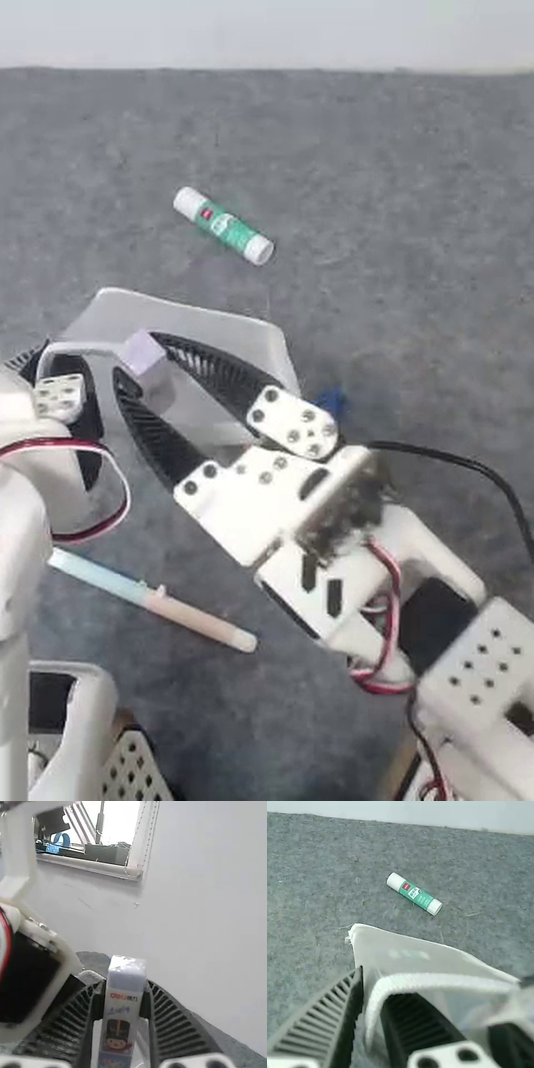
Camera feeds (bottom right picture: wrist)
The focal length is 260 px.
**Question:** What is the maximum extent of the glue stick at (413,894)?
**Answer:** 8.0 cm

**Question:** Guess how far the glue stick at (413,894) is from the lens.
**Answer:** 32.3 cm

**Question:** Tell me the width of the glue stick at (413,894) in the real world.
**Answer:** 1.9 cm

